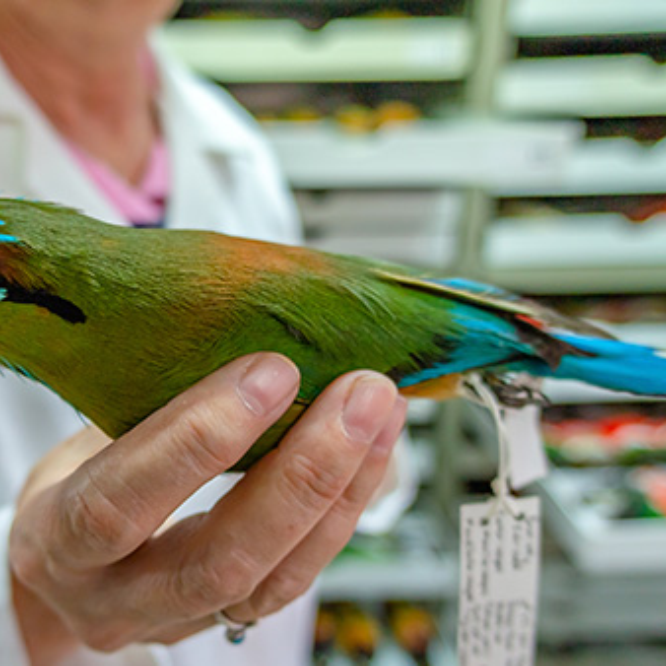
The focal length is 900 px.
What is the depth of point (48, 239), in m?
0.187
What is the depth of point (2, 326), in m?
0.190
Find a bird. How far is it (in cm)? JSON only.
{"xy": [203, 314], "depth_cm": 20.0}
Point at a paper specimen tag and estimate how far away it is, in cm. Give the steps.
Position in the image: (525, 446)
Opposite edges: (523, 408), (529, 483)
Apparent size = √((529 − 523)² + (483 − 408)²) = 75 px
Real size ≈ 1.9 cm
Depth = focal length × real size / apparent size = 900 × 1.9 / 75 = 22.8 cm
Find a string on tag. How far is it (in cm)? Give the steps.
Position in the image: (503, 446)
Opposite edges: (477, 373), (515, 519)
Apparent size = √((515 − 477)² + (519 − 373)²) = 151 px
Real size ≈ 3.8 cm
Depth = focal length × real size / apparent size = 900 × 3.8 / 151 = 22.6 cm
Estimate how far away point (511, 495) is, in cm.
22.9
